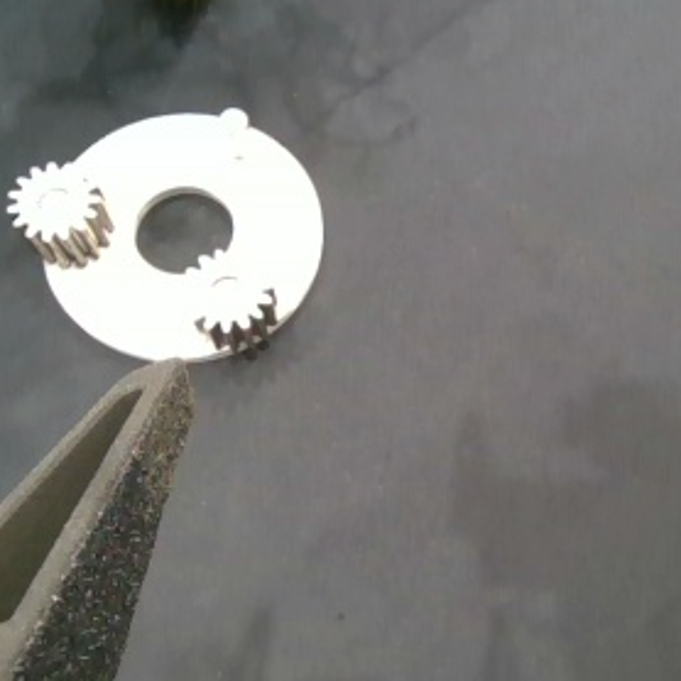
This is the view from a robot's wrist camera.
<question>How wide must the gripper open to fit around the silver planetary gear @ (57, 206) (cm)? No need to be exact.</question>
<answer>5 centimeters</answer>
<question>How far off is the silver planetary gear @ (57, 206) from whoever took this picture (cm)? No need to be exact.</question>
<answer>38 centimeters</answer>
<question>Report the depth value at the white disc @ (177, 155). Answer in cm. No need to be exact.</question>
<answer>41 centimeters</answer>
<question>Distance of the silver planetary gear @ (57, 206) relative to the white disc @ (177, 155) (cm)? No need to be exact.</question>
<answer>7 centimeters</answer>
